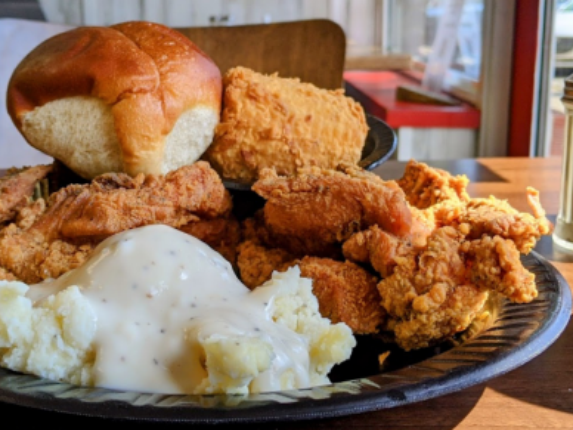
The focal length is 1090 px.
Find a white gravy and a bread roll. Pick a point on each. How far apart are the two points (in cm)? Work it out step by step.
White gravy: pixel (170, 311), depth ≈ 35.6 cm
Bread roll: pixel (117, 99), depth ≈ 44.9 cm
Gap across the image ≈ 8.3 cm
Depth gap = 44.9 - 35.6 = 9.3 cm
Total distance = √(gap across the image² + depth gap²) = √(8.3² + 9.3²) = 12.5 cm
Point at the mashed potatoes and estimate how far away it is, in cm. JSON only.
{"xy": [163, 324], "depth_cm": 35.2}
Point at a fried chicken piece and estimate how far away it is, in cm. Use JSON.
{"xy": [105, 217], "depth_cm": 40.0}
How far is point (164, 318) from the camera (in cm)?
35.4
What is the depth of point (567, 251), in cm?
49.5
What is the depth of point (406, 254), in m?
0.381
